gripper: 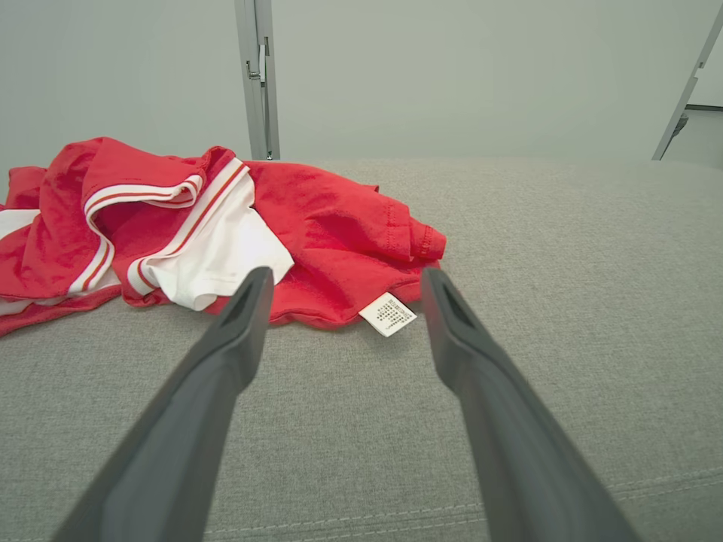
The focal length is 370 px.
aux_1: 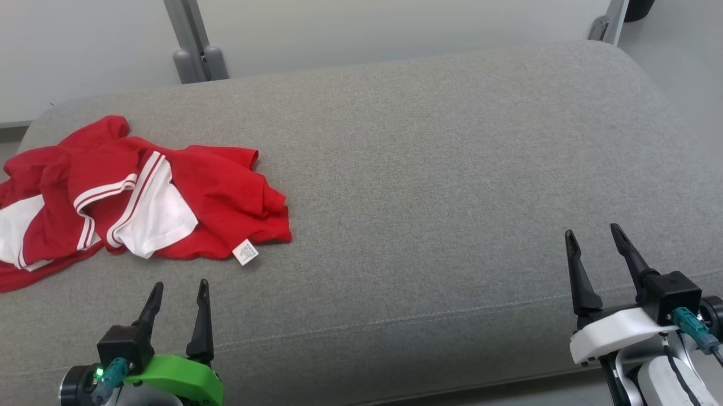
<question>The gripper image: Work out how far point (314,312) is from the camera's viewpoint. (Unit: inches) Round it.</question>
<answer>Point (314,312) is at a depth of 10 in.</answer>
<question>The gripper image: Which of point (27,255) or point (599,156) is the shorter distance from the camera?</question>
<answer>Between point (27,255) and point (599,156), the lens is nearest to point (27,255).</answer>
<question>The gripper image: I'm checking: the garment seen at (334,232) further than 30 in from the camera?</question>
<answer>no</answer>
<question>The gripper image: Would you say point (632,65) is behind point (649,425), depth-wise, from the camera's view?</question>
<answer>yes</answer>
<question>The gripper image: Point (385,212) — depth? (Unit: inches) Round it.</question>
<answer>The picture puts point (385,212) at a depth of 11 in.</answer>
